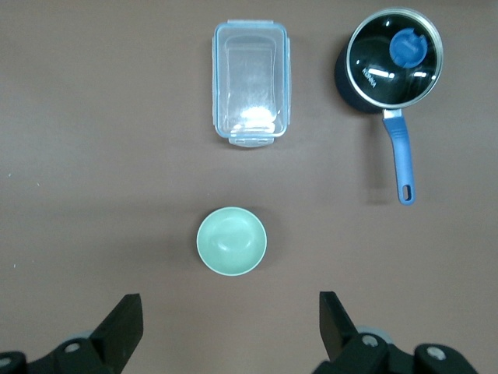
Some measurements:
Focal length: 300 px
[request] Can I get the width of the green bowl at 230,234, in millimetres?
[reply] 137 millimetres wide.
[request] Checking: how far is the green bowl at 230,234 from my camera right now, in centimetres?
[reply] Approximately 61.3 centimetres.
